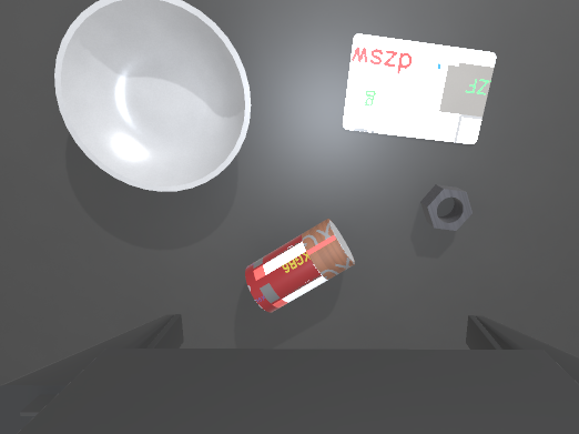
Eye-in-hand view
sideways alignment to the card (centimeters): 6 to the right
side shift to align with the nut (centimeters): 9 to the right
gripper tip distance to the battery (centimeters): 7
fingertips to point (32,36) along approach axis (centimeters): 9
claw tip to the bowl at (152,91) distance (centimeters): 16
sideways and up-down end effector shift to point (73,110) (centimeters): 13 to the left / 8 up
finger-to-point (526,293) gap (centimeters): 19
